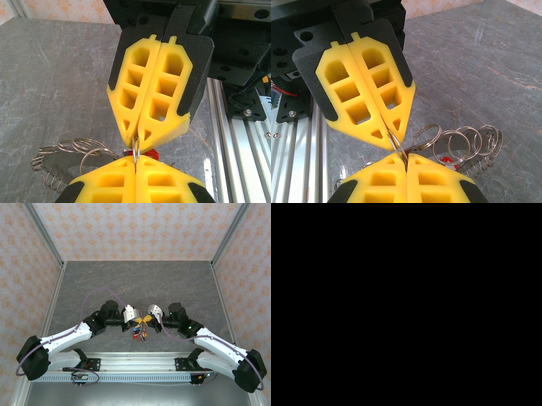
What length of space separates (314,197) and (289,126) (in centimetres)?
16.3

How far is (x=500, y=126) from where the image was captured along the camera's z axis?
29.7cm

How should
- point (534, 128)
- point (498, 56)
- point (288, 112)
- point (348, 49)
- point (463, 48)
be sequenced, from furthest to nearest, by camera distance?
1. point (463, 48)
2. point (498, 56)
3. point (288, 112)
4. point (534, 128)
5. point (348, 49)

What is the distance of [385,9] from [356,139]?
0.798 ft

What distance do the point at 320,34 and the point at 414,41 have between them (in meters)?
0.450

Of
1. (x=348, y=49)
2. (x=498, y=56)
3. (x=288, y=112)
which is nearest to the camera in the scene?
(x=348, y=49)

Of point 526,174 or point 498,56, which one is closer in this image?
point 526,174

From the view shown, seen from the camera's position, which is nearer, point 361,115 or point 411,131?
point 361,115

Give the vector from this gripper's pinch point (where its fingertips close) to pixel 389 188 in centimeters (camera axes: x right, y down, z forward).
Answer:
(-0.7, -0.4, -3.4)

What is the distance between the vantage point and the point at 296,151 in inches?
11.82

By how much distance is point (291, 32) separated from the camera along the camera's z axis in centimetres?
8.6

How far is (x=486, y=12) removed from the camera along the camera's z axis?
59.7 cm

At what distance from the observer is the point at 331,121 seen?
0.271 feet

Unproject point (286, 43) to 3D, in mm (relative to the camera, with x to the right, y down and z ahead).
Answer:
(-67, -31, 90)

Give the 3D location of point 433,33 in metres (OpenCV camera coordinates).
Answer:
(0.082, -0.212, 0.530)

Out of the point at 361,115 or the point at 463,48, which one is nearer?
the point at 361,115

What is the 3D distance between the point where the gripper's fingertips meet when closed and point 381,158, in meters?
0.200

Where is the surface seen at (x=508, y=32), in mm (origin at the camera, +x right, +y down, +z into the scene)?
(306, -209, 501)

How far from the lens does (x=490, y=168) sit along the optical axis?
253 millimetres

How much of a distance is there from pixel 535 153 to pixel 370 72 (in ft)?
0.982

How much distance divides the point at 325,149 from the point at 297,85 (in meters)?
0.172

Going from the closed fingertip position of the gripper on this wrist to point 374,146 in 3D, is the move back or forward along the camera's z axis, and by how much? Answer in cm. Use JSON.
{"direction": "forward", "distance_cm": 19.8}

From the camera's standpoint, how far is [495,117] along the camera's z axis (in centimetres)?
31.1

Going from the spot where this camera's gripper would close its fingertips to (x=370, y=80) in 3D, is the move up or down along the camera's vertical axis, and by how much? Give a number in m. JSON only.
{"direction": "up", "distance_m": 0.046}

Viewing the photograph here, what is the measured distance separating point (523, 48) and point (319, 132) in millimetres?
538

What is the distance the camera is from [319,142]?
0.308 m

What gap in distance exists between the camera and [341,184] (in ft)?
0.199
